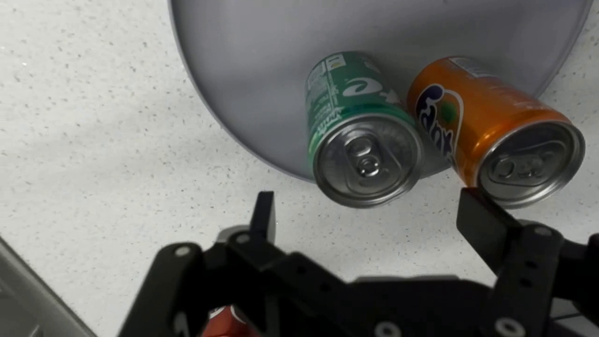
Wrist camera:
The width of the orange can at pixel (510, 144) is 5.6 cm.
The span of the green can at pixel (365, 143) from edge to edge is 4.8 cm.
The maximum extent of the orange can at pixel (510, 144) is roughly 11.1 cm.
